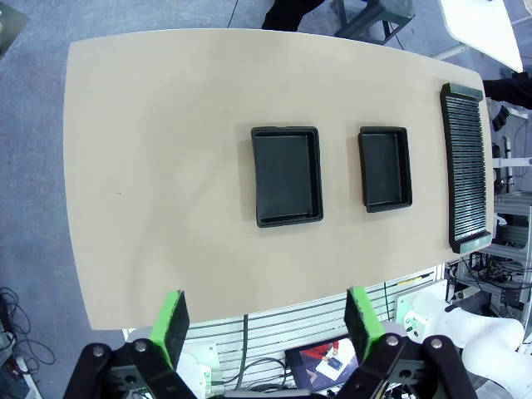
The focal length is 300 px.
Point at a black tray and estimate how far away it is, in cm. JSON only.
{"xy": [285, 151], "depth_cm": 59.9}
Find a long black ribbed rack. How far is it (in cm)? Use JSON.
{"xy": [466, 165], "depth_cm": 73.2}
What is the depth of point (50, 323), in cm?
124.4
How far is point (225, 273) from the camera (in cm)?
58.3
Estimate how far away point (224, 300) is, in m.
0.585
